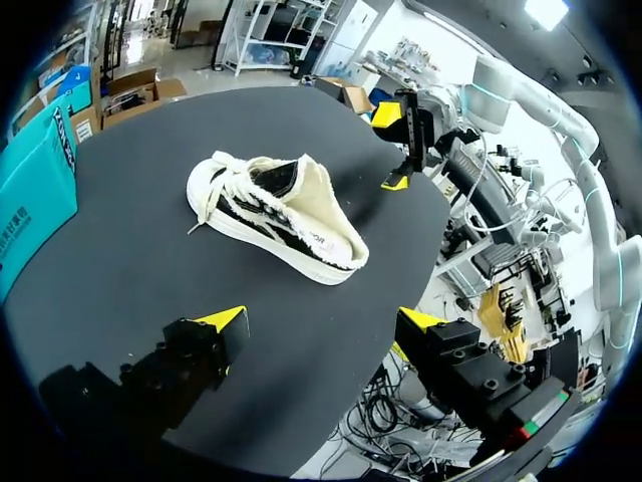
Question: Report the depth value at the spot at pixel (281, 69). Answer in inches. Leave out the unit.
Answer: 110.1

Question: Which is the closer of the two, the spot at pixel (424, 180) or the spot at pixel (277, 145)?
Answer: spot at pixel (277, 145)

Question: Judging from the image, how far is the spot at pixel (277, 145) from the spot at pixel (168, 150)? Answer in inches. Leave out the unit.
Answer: 8.6

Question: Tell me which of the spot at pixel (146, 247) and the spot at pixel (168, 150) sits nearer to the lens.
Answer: spot at pixel (146, 247)

